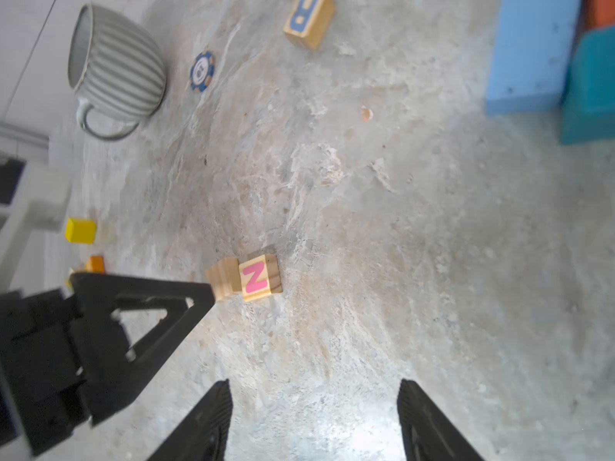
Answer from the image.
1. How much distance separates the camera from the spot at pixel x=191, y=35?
32 centimetres
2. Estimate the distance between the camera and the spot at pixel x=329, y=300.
18 centimetres
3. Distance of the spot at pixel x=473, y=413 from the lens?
13 centimetres
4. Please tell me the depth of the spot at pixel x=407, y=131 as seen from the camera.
16 centimetres
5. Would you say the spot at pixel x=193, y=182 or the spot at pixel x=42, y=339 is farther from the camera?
the spot at pixel x=193, y=182
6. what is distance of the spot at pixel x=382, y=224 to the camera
16 centimetres
